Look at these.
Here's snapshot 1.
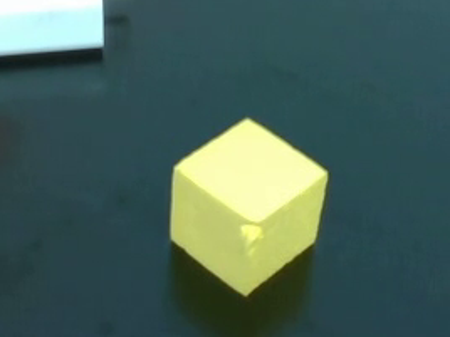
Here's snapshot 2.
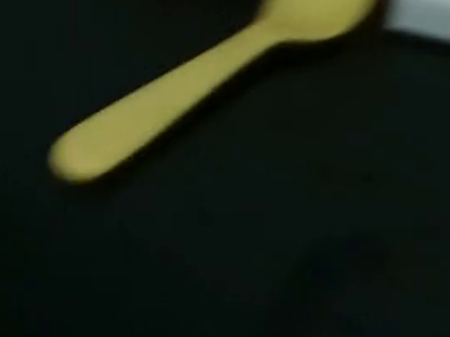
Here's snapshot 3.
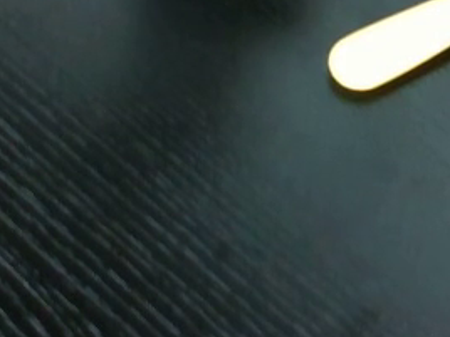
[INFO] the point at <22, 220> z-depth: 34.3 cm.
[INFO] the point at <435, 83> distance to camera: 36.9 cm.
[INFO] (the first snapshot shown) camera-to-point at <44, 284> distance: 34.7 cm.
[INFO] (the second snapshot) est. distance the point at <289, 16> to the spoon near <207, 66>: 4.5 cm.
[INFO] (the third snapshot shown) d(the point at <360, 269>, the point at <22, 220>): 11.3 cm.
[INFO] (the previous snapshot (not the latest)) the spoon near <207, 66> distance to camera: 41.4 cm.
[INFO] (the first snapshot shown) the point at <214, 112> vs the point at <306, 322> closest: The point at <306, 322>.
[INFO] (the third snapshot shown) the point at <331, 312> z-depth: 33.1 cm.
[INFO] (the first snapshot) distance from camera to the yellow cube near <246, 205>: 33.2 cm.
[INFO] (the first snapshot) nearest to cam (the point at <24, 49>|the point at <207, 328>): The point at <207, 328>.
